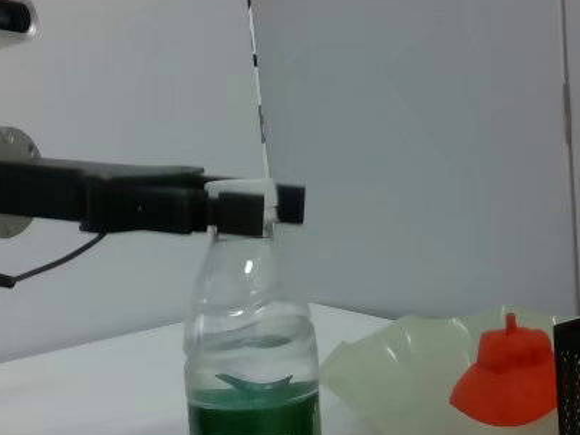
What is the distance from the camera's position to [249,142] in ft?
3.276

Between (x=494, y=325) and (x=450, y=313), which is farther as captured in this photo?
(x=450, y=313)

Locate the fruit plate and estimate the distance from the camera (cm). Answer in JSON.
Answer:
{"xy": [401, 378], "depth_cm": 56.4}

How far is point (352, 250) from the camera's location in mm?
920

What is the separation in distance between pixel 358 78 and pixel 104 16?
0.872ft

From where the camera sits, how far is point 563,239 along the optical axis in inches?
28.02

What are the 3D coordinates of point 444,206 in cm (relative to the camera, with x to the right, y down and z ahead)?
(14.3, -1.1, 80.9)

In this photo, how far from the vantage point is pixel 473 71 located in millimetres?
760

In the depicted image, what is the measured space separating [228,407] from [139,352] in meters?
0.496

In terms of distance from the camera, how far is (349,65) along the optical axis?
0.880 metres

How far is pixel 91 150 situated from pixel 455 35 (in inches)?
14.98

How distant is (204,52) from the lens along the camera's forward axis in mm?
958

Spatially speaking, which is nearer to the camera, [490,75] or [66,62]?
[490,75]

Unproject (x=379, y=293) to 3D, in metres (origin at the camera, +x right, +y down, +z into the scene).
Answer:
(0.093, 0.079, 0.897)

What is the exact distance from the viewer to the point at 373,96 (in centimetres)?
85.9

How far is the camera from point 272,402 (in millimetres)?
358

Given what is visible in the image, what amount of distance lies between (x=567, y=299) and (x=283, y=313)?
416mm

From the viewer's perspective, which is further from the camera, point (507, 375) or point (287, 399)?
point (507, 375)
